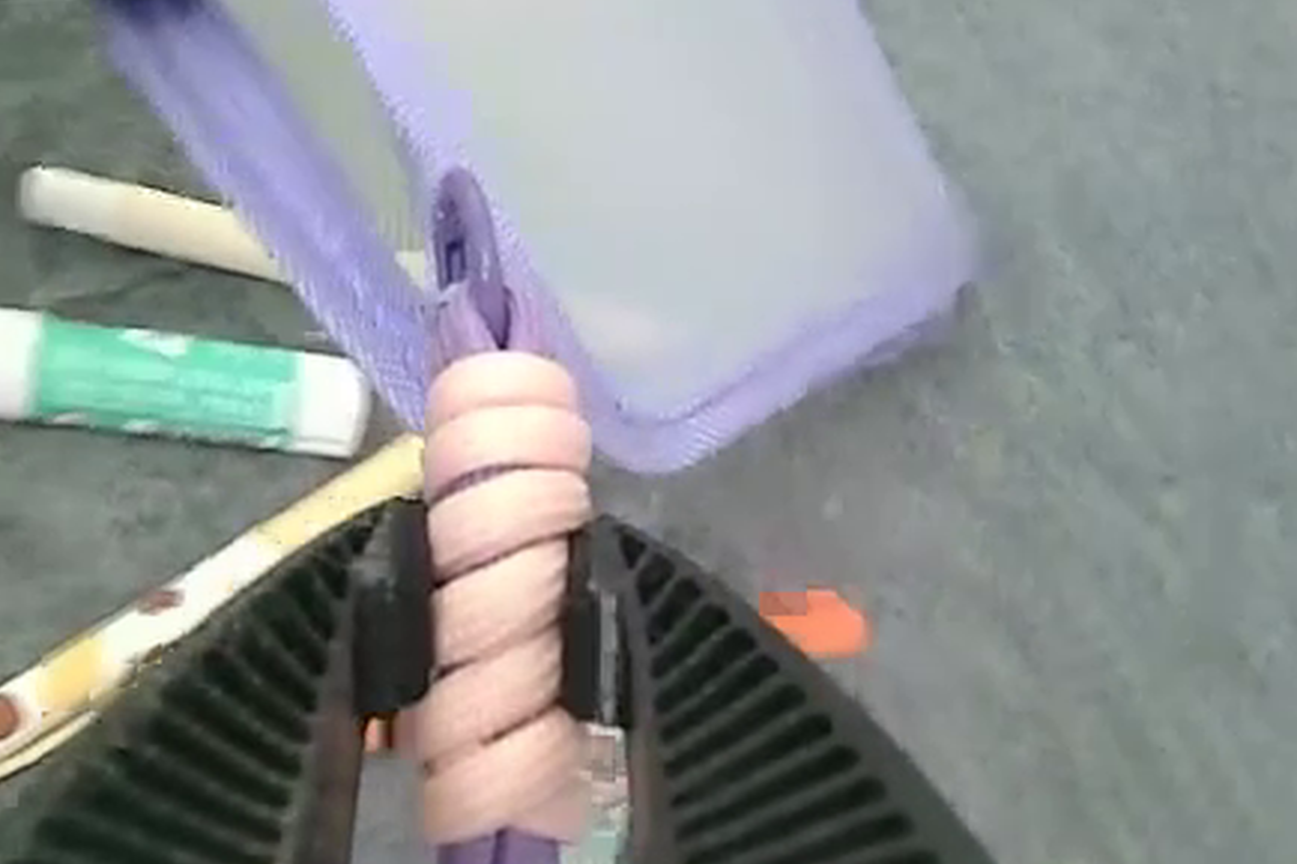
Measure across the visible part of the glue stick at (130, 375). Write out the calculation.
True span ~ 1.9 cm
Edge pixels: (124, 431), (135, 330)
Span in pixels = sqrt((135 - 124)**2 + (431 - 330)**2) = 102 px
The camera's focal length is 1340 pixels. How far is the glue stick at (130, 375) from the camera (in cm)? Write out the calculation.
Depth = focal length * true span / span in pixels = 1340 * 1.9 / 102 = 25.0 cm
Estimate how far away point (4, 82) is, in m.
0.276
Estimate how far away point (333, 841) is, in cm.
10.0
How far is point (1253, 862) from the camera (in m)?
0.338
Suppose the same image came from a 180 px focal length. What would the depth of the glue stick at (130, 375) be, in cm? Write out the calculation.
Depth = focal length * true span / span in pixels = 180 * 1.9 / 102 = 3.4 cm
